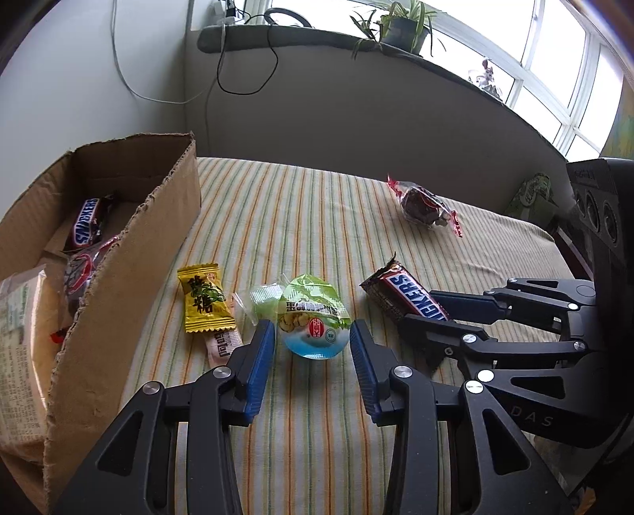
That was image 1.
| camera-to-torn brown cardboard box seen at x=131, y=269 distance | 89 mm |
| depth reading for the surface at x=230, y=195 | 200 mm |
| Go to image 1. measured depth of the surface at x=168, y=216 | 118 mm |
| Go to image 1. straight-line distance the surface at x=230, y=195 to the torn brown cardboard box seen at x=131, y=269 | 128 mm |
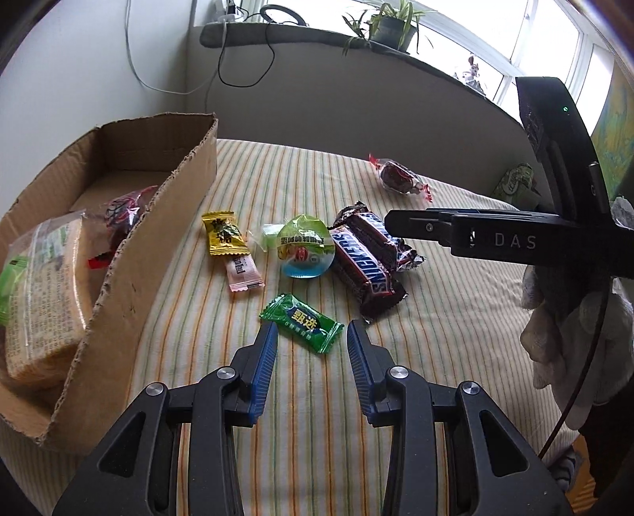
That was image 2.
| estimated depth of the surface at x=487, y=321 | 176 mm |
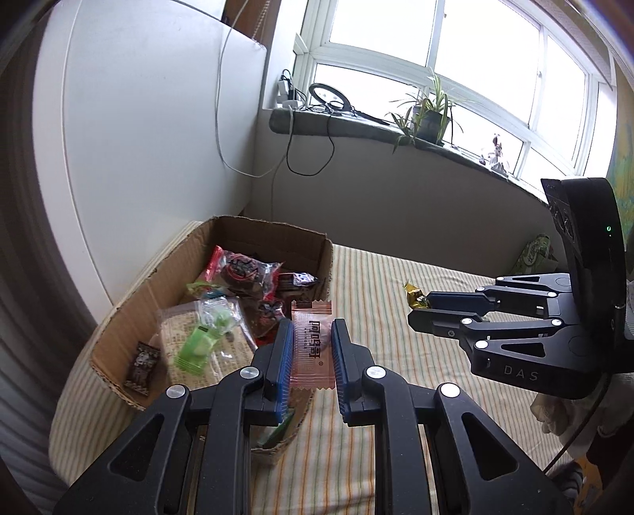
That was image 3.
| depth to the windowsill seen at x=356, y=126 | 626 mm |
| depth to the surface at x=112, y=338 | 149 mm |
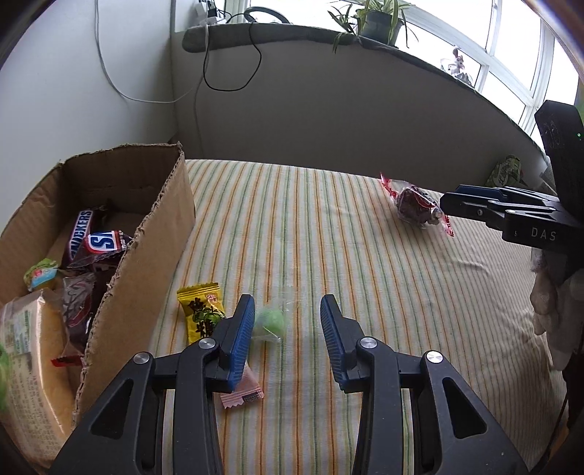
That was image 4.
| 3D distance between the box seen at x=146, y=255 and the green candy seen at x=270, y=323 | 75 mm |
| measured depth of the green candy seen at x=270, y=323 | 120 mm |
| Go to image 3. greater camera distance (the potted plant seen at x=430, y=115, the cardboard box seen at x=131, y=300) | the potted plant |
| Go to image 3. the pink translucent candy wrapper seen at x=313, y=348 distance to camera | 117 mm |
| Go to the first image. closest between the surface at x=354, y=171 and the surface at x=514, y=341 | the surface at x=514, y=341 |
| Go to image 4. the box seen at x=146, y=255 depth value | 91 mm |
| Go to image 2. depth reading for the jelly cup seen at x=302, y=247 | 160 mm |
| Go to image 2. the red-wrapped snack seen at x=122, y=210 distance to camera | 124 mm |
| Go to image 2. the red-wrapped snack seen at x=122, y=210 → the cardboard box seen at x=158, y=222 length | 48 mm |
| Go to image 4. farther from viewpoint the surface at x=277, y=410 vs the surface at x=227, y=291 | the surface at x=227, y=291 |
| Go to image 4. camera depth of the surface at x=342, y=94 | 468 mm |
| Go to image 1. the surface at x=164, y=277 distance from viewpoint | 135 mm |
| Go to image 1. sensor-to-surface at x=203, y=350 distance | 117 mm |
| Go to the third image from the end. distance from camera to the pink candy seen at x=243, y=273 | 155 mm |
